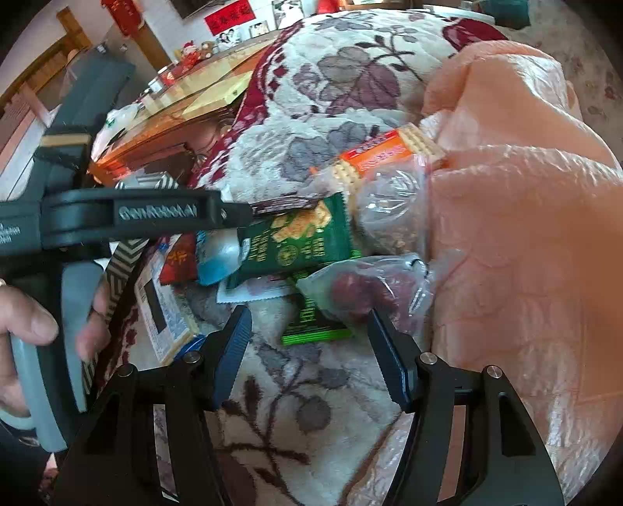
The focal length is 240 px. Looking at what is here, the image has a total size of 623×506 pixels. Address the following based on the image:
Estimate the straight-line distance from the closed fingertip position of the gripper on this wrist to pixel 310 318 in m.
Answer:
0.016

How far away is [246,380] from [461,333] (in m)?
0.153

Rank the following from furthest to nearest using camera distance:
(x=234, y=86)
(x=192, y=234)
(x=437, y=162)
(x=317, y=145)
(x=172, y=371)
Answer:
1. (x=234, y=86)
2. (x=317, y=145)
3. (x=192, y=234)
4. (x=437, y=162)
5. (x=172, y=371)

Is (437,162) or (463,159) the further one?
(437,162)

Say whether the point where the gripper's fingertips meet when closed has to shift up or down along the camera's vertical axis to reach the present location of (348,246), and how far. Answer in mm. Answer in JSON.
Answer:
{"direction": "up", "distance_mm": 41}

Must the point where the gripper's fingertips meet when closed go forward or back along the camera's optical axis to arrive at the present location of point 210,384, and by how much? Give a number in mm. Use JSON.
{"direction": "back", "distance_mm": 65}

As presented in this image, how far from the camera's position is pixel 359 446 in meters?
0.121

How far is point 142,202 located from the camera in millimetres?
75

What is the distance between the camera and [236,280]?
16.8cm

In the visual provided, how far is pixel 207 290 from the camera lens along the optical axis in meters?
0.189

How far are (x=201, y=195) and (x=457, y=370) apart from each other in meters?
0.127

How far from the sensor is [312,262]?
0.142 meters

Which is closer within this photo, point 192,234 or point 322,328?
point 322,328

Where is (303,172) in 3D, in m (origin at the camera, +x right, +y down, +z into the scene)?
(-0.005, -0.086, 0.242)

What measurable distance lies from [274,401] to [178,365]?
4.15 inches

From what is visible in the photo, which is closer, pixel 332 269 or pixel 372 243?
pixel 332 269

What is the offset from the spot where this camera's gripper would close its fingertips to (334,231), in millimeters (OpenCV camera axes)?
(15, -51, 19)

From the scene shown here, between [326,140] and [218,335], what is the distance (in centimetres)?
24.7

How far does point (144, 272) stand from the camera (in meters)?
0.205

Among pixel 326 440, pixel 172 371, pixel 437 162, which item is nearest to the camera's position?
pixel 172 371

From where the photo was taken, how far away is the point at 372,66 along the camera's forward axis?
263 millimetres

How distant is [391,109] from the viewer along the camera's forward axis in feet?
0.927

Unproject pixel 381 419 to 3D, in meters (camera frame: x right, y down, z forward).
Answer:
(0.049, 0.111, 0.128)

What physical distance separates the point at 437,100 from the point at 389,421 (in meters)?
0.336

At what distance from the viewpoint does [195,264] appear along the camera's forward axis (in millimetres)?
177

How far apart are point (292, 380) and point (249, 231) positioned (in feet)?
0.383

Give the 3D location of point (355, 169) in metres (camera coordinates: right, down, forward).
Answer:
(0.042, -0.075, 0.199)
